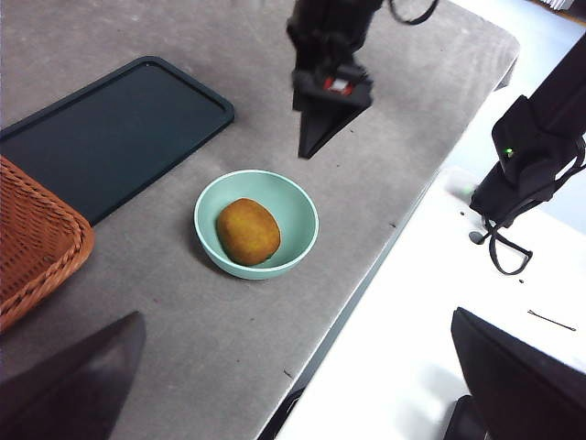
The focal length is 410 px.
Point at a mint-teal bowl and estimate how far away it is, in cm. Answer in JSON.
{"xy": [279, 194], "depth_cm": 45.5}
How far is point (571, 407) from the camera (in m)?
0.074
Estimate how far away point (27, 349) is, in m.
0.349
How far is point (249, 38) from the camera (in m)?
0.674
